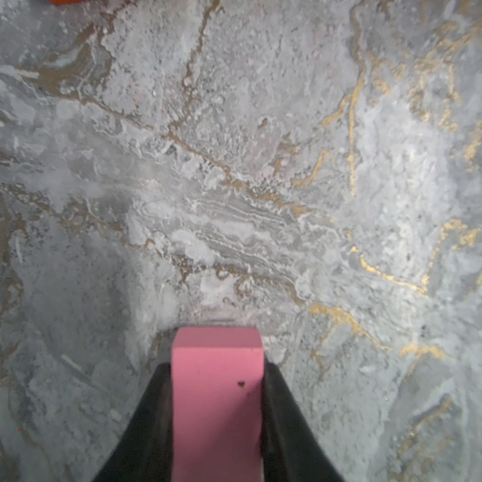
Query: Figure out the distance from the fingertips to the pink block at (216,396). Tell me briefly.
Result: The gap from the gripper tips to the pink block at (216,396) is around 1.5 centimetres.
